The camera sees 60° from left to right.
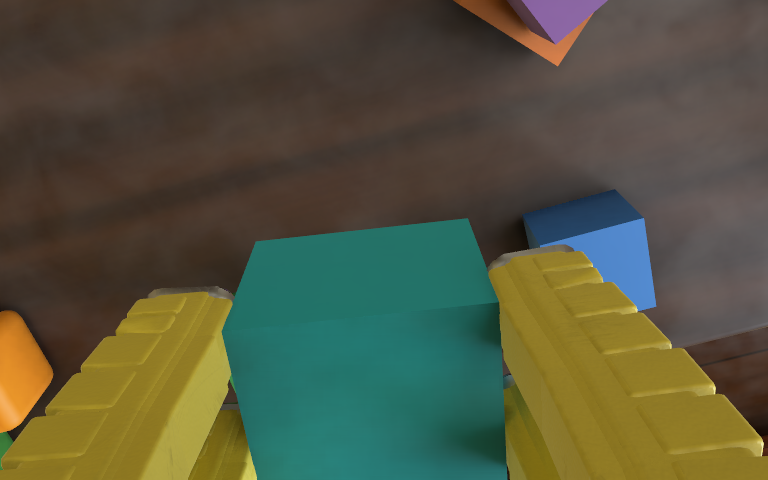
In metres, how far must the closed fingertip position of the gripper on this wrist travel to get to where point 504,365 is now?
0.291

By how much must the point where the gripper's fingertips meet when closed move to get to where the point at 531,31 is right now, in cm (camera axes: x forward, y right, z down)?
(15.0, 6.8, -12.0)

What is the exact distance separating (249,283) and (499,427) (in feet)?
0.200

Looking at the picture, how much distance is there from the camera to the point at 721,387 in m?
1.315

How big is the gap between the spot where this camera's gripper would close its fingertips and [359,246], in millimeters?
29

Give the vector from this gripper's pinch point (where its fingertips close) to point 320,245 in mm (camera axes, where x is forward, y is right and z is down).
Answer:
(16, -12, -27)

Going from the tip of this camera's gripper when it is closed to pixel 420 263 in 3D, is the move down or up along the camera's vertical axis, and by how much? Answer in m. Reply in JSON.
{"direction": "up", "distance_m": 0.023}

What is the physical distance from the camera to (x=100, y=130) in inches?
13.91

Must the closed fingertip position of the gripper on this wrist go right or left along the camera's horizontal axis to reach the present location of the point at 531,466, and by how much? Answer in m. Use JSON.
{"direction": "right", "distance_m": 0.030}

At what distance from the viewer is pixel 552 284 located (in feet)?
0.402

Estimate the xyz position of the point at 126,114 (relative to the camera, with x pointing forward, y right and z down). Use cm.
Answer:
(35.0, -13.5, -6.6)

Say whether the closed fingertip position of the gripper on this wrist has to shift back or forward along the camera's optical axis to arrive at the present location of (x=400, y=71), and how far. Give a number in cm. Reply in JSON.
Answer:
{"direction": "forward", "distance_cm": 20.0}

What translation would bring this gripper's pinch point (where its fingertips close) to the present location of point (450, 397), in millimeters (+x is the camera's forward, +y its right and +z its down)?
(-10, 16, 4)

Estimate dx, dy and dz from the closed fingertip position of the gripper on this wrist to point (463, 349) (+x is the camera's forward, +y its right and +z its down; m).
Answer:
(-0.014, 0.018, -0.007)

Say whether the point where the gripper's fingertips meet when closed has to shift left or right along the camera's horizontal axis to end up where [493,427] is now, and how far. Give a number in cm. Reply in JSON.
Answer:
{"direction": "right", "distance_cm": 2.5}

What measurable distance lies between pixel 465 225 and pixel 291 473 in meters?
0.069

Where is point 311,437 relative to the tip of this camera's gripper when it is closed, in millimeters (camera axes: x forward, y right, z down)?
(-7, -12, 13)

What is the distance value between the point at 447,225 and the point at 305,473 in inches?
2.58

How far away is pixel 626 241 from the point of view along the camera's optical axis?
339mm

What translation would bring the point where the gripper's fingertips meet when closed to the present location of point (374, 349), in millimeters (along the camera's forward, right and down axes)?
(-15, 1, -7)
